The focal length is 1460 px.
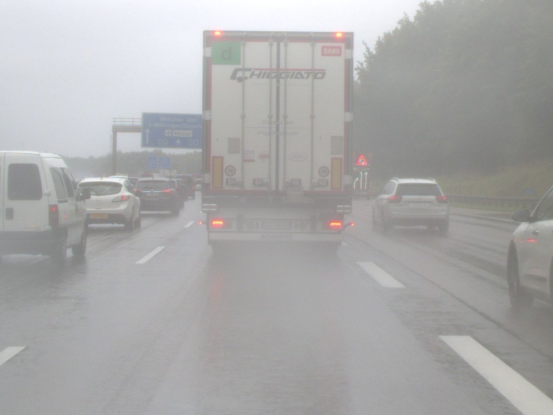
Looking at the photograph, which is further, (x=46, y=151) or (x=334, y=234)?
(x=334, y=234)

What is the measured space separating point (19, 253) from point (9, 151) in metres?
1.66

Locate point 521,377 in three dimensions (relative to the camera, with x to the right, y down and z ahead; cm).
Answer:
(186, 128, 1105)

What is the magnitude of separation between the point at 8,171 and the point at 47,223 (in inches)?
40.2

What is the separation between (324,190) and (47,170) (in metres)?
4.76

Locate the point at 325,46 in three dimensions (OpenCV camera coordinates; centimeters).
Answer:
(84, -273, 2481)

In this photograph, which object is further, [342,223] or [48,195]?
[342,223]

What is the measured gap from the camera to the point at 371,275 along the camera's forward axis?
24.8 meters

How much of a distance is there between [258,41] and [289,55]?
1.91 feet

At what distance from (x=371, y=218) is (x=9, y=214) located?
20.2 ft

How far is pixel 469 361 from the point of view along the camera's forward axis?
40.0 ft

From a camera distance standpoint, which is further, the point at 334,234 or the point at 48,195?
the point at 334,234

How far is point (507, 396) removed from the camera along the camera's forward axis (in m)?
10.4

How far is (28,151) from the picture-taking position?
2314 cm

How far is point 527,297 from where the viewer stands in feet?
41.3

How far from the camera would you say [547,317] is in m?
12.7

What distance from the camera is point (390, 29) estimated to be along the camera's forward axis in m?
24.7

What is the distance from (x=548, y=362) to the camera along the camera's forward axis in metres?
12.6

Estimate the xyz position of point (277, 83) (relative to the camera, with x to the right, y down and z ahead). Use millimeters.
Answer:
(27, -2095, 24800)

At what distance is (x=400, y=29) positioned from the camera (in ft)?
80.8

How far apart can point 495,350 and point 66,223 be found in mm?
11633
